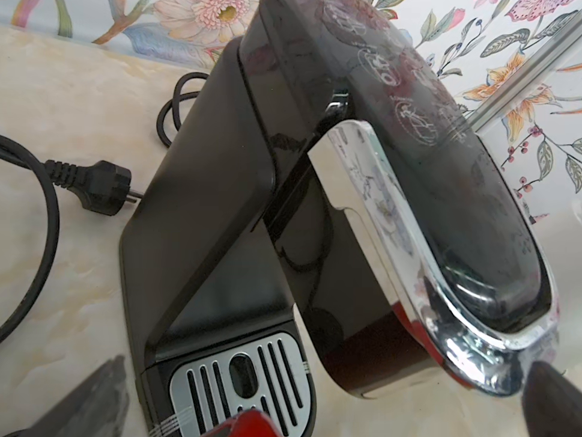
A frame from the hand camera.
Range to point (378, 37) in inches?
approximately 7.4 inches

Range to point (84, 119) in inches?
approximately 14.6 inches

Range to point (575, 97) in inches?
approximately 28.7 inches

Range to point (348, 55) in inches?
approximately 6.5 inches

